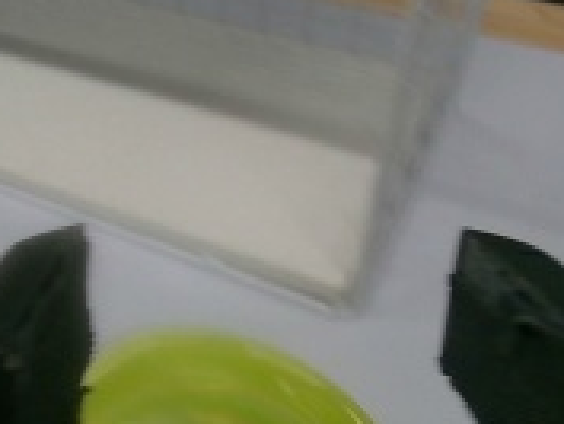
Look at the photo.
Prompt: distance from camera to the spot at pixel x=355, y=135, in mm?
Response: around 326mm

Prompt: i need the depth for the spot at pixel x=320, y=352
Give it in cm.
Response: around 25.5cm

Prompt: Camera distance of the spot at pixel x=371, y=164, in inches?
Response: around 12.3in

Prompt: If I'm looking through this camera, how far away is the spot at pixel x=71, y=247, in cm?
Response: around 9.1cm

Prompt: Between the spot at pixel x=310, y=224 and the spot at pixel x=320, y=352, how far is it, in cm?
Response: around 5.4cm

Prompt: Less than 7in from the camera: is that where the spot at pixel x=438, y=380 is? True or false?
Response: false

